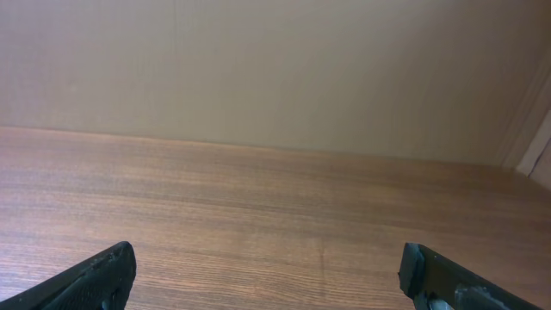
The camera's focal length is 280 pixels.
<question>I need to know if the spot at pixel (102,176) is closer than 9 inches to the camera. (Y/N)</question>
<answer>N</answer>
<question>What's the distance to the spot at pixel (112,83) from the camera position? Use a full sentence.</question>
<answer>The spot at pixel (112,83) sits 23.5 inches from the camera.</answer>
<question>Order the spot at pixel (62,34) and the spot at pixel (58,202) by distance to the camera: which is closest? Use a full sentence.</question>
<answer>Between the spot at pixel (62,34) and the spot at pixel (58,202), the one more in the foreground is the spot at pixel (58,202).</answer>
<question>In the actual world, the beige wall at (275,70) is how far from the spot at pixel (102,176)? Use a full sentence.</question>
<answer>The distance from the beige wall at (275,70) to the spot at pixel (102,176) is 14.9 inches.</answer>
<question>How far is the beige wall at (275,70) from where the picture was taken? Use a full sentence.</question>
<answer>The beige wall at (275,70) is at a depth of 22.5 inches.</answer>
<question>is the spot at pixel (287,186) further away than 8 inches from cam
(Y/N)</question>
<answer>Y</answer>
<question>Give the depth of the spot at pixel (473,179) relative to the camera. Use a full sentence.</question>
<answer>The spot at pixel (473,179) sits 22.4 inches from the camera.</answer>
